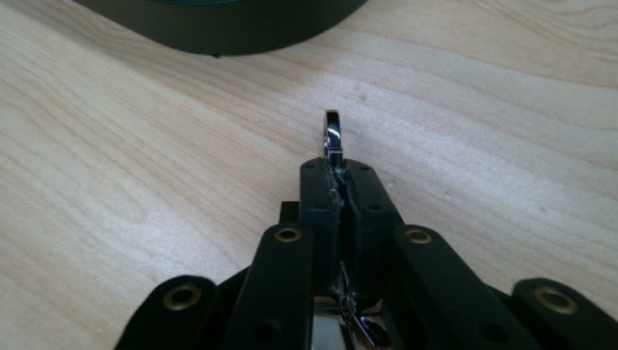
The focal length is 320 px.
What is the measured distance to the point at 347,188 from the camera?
8.8cm

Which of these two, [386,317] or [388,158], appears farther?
[388,158]

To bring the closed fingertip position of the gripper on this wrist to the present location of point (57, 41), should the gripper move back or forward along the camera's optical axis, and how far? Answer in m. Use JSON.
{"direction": "forward", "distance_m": 0.018}

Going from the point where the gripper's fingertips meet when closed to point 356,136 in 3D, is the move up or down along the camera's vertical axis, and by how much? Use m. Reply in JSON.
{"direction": "up", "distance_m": 0.021}

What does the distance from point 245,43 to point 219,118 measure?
3.0 centimetres

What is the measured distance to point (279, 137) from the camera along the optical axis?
119mm

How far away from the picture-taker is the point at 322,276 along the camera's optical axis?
79 mm

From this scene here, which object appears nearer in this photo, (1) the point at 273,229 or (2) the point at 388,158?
(1) the point at 273,229

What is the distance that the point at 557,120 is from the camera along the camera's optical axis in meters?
0.114

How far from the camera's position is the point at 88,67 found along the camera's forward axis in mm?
128

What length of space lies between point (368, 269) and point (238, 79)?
87 millimetres

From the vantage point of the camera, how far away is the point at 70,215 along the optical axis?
0.118 metres

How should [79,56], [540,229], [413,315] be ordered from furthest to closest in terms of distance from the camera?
[79,56], [540,229], [413,315]

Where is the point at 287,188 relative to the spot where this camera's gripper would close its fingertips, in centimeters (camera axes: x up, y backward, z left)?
(0.1, -0.3, 1.6)

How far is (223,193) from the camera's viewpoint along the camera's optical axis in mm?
116

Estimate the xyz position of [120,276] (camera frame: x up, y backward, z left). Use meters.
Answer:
(-0.037, -0.113, 0.068)

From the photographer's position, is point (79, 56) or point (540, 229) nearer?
point (540, 229)

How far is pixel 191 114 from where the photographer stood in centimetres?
12.2

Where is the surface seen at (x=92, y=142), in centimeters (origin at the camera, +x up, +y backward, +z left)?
(1.3, -12.2, 8.4)

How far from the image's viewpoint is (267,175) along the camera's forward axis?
11.6 centimetres

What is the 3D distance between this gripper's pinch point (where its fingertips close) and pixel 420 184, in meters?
0.031

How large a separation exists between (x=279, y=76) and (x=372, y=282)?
0.083 m

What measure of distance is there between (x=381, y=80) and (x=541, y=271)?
8.6 centimetres

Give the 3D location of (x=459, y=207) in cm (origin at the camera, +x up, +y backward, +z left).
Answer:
(-1.2, -11.1, -5.3)

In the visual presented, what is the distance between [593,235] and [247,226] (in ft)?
0.391

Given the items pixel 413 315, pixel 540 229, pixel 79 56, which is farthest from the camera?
pixel 79 56
